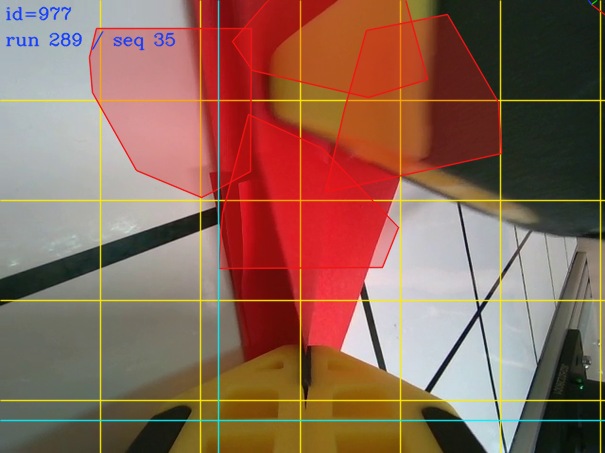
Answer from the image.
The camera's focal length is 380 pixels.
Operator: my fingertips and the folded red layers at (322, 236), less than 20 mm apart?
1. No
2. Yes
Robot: 1.
